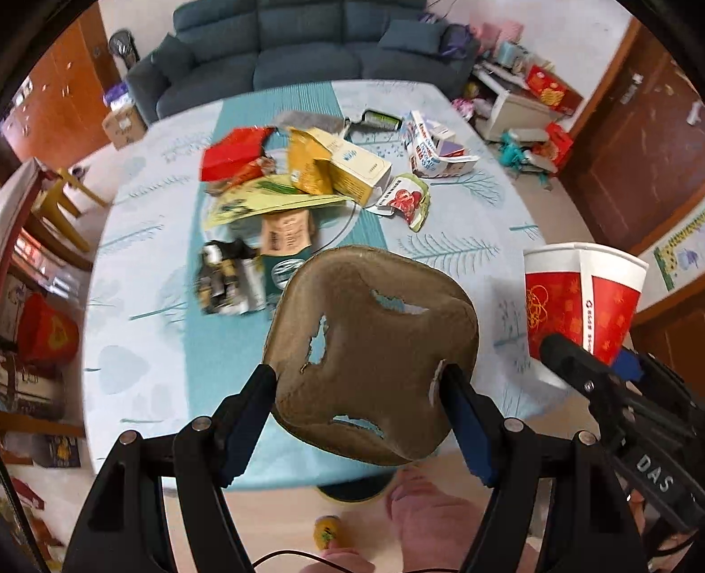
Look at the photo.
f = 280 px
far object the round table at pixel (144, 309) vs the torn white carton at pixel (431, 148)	The torn white carton
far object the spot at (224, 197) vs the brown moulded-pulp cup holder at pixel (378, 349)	The spot at (224, 197)
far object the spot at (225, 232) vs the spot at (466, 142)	The spot at (466, 142)
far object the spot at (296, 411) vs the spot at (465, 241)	The spot at (465, 241)
